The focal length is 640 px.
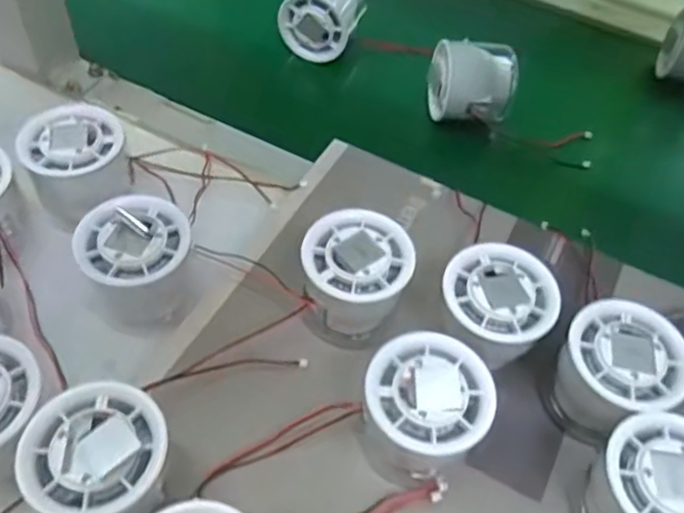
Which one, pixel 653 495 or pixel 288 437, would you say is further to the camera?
pixel 288 437

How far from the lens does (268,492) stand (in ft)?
1.022

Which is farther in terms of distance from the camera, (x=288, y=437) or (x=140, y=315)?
(x=140, y=315)

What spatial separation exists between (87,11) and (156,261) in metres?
0.317

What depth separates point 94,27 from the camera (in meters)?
0.546

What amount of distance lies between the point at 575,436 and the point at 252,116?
0.456 m

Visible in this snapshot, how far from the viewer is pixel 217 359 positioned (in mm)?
332

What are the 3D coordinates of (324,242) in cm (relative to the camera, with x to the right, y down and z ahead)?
(-0.9, -0.7, 33.4)

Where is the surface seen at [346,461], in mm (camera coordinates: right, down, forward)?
(2, 102, 318)

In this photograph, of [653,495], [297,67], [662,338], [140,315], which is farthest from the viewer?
[297,67]

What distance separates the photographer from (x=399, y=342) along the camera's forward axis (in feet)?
0.989

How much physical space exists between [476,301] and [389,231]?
6.0 cm

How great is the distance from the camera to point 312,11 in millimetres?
502

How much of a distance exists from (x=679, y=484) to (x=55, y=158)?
34.9 cm

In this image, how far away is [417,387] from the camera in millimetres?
287

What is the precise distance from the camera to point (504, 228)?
0.414m

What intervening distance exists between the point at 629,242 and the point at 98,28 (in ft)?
1.520

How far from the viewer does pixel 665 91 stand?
55.9 centimetres

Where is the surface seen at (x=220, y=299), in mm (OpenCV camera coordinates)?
(-70, 25, 366)

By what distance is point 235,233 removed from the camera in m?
0.404

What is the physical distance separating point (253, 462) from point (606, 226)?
307mm

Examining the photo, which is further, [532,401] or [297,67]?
[297,67]

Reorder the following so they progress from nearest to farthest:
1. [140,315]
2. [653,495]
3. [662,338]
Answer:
[653,495] < [662,338] < [140,315]
